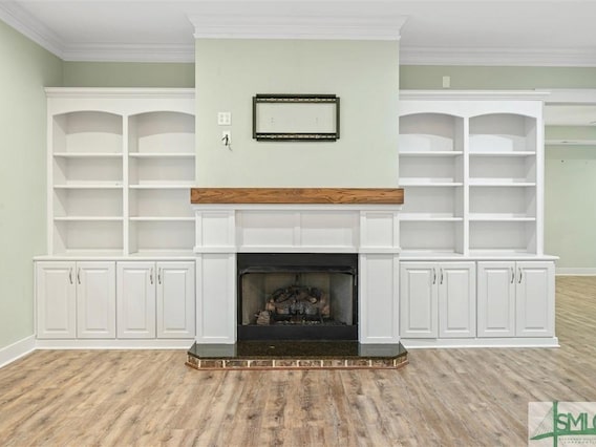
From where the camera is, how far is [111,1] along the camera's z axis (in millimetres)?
3786

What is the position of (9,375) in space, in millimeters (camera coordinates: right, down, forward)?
(-2160, 1137, 3644)

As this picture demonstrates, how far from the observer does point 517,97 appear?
14.8 feet

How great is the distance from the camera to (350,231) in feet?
13.8

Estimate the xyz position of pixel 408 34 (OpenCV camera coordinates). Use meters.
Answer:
(1.00, -1.71, 4.37)

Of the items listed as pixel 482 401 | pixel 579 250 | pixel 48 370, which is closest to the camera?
pixel 482 401

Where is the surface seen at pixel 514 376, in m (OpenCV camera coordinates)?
(1.61, 1.14, 3.60)

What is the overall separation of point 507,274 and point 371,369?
1.65m

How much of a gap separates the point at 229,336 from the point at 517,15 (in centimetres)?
359

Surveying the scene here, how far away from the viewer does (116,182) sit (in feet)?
15.7

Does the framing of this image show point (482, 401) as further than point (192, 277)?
No

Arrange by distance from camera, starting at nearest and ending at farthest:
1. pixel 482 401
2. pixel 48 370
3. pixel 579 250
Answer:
1. pixel 482 401
2. pixel 48 370
3. pixel 579 250

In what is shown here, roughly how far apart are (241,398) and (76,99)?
124 inches

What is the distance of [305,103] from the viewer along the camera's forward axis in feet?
13.7

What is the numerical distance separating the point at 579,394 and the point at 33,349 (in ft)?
14.3

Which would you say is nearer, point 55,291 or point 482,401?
point 482,401

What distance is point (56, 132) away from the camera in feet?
15.1

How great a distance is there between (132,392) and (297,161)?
7.28 ft

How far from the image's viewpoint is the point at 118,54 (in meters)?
4.75

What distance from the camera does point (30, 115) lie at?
4.26 metres

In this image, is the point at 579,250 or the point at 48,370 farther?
the point at 579,250

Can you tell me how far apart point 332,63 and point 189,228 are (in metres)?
2.07

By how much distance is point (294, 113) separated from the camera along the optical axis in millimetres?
4176
